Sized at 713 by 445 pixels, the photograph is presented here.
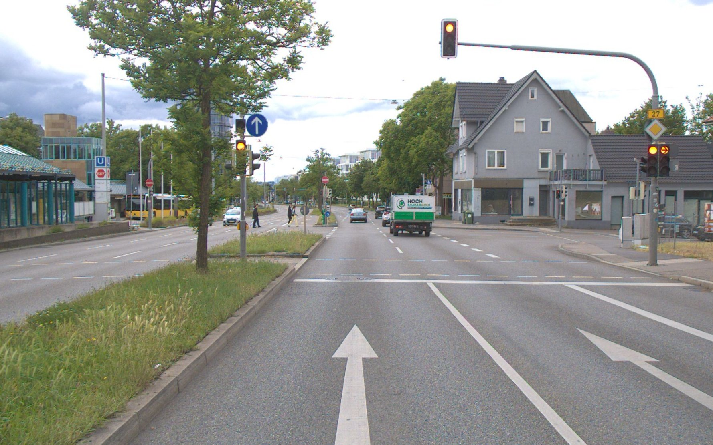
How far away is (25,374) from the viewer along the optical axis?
4789 mm

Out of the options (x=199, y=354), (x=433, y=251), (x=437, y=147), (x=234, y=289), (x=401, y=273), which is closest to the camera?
(x=199, y=354)

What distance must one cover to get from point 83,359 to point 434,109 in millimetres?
65925

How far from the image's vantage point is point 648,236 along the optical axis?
29.4 m

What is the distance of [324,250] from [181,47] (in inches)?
517

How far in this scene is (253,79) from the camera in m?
14.0

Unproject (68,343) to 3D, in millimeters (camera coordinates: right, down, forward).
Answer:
(-2631, 1058, 5995)

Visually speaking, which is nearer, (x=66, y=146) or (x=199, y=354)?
(x=199, y=354)

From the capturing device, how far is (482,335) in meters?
8.08

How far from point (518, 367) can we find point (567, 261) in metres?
14.0

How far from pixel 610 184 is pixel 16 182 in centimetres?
3979

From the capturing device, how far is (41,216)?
3352 centimetres

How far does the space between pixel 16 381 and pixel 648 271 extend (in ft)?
51.0

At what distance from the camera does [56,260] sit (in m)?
21.1

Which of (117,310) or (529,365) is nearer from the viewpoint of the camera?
(529,365)

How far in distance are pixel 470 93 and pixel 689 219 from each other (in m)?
38.4

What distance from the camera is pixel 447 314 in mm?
9718

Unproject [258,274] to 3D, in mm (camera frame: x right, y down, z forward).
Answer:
(-1898, 960, 12626)

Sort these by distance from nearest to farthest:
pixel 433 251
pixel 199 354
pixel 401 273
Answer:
pixel 199 354, pixel 401 273, pixel 433 251

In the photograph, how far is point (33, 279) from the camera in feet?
49.1

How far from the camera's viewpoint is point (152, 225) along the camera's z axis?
169 feet

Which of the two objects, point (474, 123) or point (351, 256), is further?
point (474, 123)

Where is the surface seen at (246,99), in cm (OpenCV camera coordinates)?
(-214, -229, 1267)
